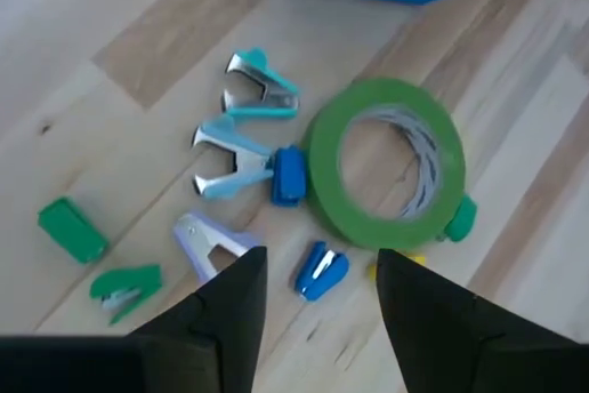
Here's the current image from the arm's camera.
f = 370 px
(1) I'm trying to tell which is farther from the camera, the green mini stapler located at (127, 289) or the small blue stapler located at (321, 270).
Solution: The small blue stapler
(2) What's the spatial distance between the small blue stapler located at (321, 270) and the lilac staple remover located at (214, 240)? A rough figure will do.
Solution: Approx. 73 millimetres
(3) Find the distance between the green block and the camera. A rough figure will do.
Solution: Approx. 203 millimetres
